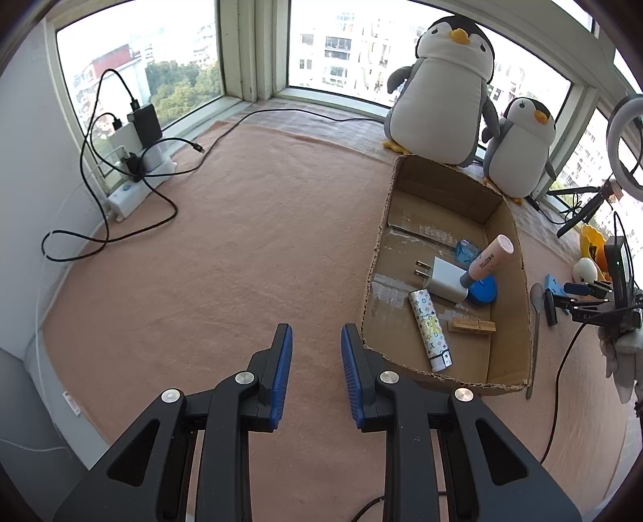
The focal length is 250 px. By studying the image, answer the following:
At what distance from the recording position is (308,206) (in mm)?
303

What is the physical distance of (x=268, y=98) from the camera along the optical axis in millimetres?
503

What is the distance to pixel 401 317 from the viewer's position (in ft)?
0.743

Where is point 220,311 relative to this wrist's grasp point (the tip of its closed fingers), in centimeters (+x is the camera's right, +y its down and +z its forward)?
(-9.3, 0.8, 9.3)

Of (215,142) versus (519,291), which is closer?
(519,291)

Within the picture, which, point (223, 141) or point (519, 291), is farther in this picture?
point (223, 141)

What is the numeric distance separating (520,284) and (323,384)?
22.6 cm

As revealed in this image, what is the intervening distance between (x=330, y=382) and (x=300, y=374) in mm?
26

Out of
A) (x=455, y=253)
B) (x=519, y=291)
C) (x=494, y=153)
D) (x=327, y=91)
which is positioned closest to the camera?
(x=519, y=291)

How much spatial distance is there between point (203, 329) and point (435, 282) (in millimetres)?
231

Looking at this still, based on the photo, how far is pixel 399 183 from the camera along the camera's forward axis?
0.320 meters

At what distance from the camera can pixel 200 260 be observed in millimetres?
252

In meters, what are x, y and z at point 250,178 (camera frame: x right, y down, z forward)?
(-0.096, -0.126, 0.328)

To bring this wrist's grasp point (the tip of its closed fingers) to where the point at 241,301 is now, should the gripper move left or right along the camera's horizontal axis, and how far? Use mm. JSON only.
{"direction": "left", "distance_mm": 74}

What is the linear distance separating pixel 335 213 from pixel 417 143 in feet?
0.736

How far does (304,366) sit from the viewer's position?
203 mm

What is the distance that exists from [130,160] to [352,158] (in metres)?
0.347

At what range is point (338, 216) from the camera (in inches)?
11.72

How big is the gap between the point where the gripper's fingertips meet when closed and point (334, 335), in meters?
0.095

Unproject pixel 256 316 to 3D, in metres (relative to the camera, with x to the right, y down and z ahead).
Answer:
(-0.057, 0.046, 0.224)

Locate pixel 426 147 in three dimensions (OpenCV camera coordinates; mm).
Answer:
(189, -210, 365)

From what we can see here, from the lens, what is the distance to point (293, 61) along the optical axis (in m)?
0.448

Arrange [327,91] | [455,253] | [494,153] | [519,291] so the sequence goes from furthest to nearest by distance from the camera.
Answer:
[327,91]
[494,153]
[455,253]
[519,291]

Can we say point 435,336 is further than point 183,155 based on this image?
No

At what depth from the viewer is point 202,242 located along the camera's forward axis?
0.868ft

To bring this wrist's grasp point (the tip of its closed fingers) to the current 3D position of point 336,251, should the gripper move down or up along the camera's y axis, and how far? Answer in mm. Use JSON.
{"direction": "up", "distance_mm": 52}

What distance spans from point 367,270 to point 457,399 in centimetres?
20.1
